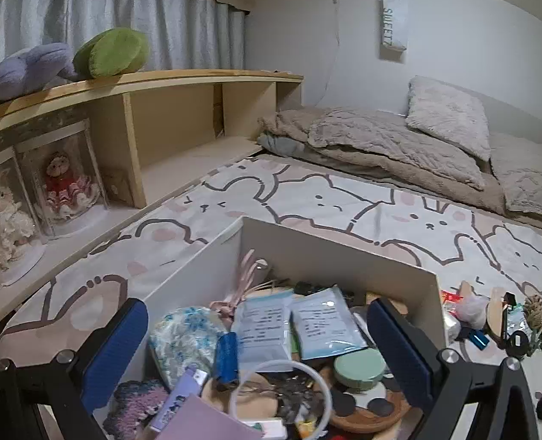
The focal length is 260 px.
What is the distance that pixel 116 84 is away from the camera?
35.8 cm

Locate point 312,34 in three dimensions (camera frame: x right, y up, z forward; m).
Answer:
(0.222, 0.917, 1.050)

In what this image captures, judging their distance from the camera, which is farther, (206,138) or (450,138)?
(206,138)

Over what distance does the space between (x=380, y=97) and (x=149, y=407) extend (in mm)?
1336

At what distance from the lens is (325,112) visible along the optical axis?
970 millimetres

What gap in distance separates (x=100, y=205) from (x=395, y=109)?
4.056 feet

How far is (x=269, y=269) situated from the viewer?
350mm

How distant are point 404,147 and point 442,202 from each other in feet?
0.763

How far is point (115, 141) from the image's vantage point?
0.436 m

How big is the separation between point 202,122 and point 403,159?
2.531 ft

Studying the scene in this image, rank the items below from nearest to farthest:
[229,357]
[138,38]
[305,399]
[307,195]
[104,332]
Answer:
[104,332] < [305,399] < [229,357] < [138,38] < [307,195]

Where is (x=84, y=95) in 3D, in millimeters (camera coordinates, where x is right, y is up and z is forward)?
(-296, 205, 308)

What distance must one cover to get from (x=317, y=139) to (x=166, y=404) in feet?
2.785

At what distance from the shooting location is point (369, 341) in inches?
9.07

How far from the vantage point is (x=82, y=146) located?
410 mm

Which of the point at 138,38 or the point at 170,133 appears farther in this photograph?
the point at 170,133

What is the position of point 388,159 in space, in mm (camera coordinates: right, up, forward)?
(385, 197, 785)

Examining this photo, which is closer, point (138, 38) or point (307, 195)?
point (138, 38)

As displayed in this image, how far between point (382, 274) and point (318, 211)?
33.4 centimetres

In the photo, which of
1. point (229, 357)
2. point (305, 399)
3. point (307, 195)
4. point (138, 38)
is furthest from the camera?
point (307, 195)

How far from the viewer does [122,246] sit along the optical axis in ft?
1.324

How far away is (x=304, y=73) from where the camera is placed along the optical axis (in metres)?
1.174

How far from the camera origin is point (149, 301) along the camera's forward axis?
0.197 meters
